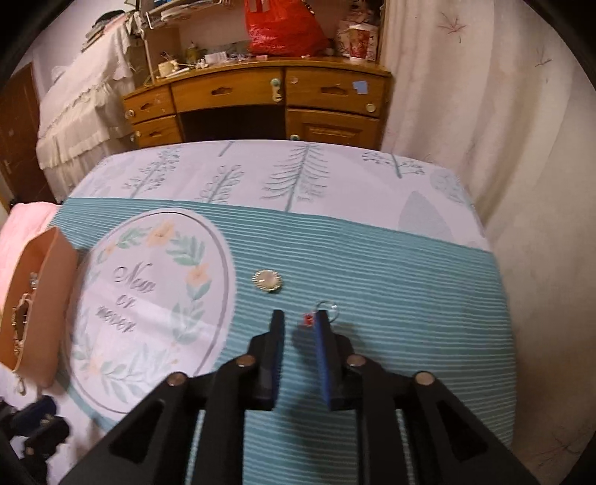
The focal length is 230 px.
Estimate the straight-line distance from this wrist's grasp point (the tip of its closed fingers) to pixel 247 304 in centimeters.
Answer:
4.2

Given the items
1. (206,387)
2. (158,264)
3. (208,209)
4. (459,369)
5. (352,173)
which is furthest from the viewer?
(352,173)

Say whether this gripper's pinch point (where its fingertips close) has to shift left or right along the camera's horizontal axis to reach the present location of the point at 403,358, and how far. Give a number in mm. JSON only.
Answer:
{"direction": "right", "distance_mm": 66}

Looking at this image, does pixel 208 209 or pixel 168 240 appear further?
pixel 208 209

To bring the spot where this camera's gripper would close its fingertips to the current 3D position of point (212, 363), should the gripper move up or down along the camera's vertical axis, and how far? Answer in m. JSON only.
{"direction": "down", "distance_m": 0.031}

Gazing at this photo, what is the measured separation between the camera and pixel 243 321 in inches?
5.64

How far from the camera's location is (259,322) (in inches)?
5.63

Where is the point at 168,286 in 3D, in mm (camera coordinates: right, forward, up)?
(-102, 157, -23)

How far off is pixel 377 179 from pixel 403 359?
187 mm

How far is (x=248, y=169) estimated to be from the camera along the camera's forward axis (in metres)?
0.243

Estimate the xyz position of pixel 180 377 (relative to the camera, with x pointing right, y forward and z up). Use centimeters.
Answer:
(-4.2, 6.4, -4.3)

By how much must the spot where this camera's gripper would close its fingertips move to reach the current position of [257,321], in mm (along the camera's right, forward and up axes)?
(-28, 14, -5)

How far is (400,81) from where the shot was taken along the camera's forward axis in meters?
0.429

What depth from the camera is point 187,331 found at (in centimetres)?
13.7

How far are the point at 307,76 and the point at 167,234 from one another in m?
0.707

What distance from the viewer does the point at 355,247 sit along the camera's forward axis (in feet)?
0.582

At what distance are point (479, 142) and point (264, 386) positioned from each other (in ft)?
1.233

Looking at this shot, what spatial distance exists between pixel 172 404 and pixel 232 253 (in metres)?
0.134

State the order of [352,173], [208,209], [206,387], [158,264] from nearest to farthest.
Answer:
[206,387]
[158,264]
[208,209]
[352,173]

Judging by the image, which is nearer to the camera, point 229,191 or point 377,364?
point 377,364

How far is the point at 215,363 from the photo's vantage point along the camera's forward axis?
0.126 meters

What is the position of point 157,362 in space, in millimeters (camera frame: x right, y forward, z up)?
(-97, 123, -72)

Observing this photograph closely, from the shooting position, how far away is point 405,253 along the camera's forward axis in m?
0.174

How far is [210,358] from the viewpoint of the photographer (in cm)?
12.8

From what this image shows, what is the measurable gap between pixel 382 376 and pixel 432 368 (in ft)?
0.284

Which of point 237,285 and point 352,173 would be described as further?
point 352,173

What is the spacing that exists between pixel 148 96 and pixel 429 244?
116.7cm
